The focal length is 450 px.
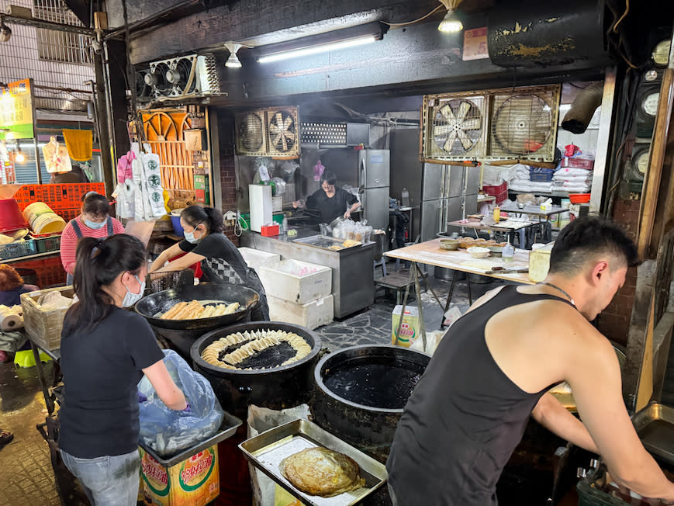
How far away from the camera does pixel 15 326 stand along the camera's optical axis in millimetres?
4813

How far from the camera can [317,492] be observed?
7.95 ft

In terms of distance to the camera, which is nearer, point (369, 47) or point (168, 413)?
point (168, 413)

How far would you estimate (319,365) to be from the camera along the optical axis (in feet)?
10.8

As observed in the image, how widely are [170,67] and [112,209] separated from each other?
9.56 feet

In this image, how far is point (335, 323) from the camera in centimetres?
771

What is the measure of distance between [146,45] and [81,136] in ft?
15.9

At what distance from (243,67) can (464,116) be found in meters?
3.59

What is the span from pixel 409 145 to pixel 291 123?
4844 millimetres

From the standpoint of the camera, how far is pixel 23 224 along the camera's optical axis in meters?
7.81

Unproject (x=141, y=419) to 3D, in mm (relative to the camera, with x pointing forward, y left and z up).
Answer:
(2841, 1238, -1053)

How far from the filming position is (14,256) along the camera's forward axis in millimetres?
7112

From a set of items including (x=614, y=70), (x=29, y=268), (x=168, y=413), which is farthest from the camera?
(x=29, y=268)

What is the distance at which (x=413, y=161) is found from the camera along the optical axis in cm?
1135

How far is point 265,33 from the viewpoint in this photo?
536cm

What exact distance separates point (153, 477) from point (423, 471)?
1.98 meters

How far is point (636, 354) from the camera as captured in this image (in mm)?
2591

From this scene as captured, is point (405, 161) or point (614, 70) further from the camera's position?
point (405, 161)

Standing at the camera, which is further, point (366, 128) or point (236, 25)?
point (366, 128)

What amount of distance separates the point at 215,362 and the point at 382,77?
3.97 meters

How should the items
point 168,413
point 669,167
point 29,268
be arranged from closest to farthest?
point 669,167 < point 168,413 < point 29,268

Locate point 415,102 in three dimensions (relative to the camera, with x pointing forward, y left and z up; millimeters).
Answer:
(9580, -1671, 3220)

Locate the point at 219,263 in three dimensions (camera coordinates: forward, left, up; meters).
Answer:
(4.96, 1.30, -0.12)
